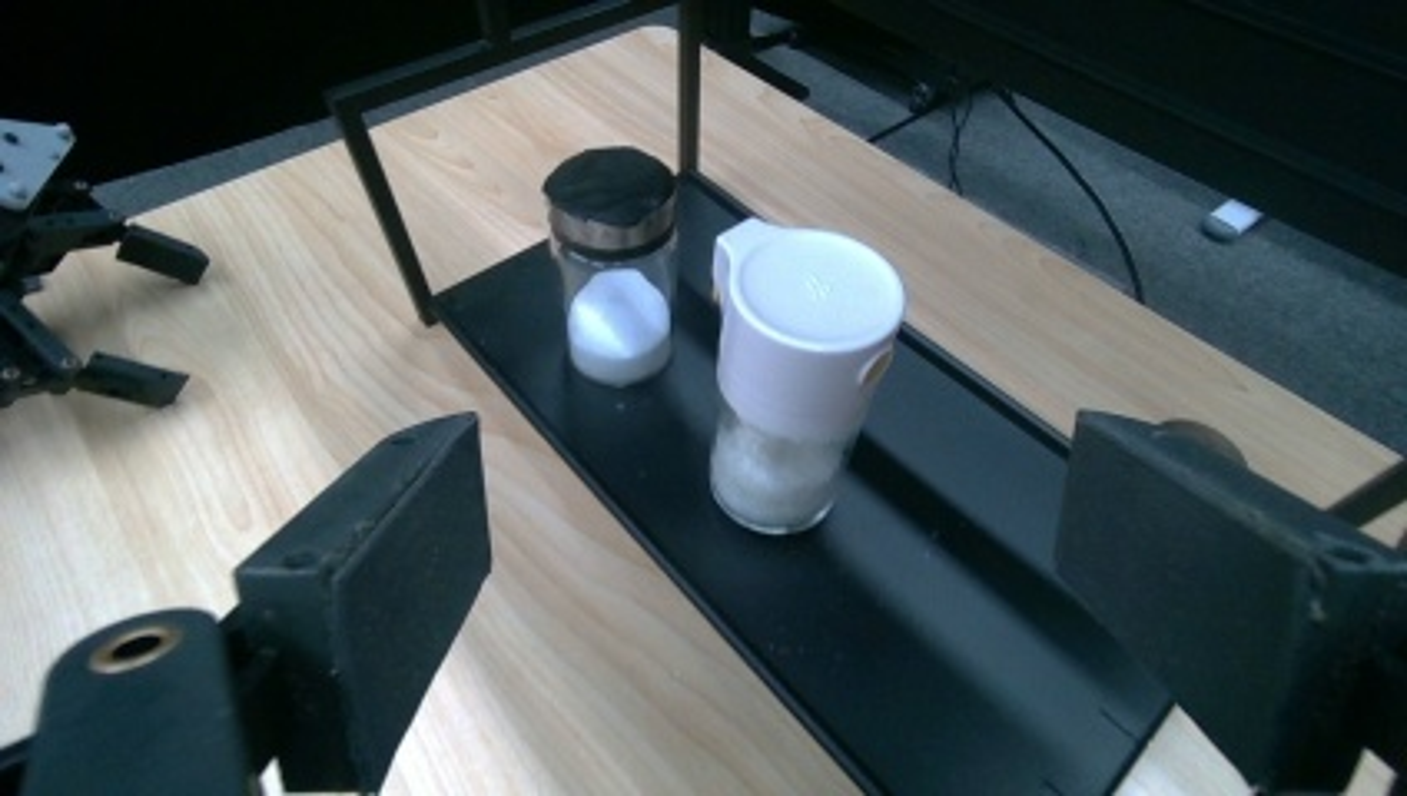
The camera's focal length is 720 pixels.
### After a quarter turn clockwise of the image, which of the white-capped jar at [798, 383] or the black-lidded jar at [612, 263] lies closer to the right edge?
the black-lidded jar

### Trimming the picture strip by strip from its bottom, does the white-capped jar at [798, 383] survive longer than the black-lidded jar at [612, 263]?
no

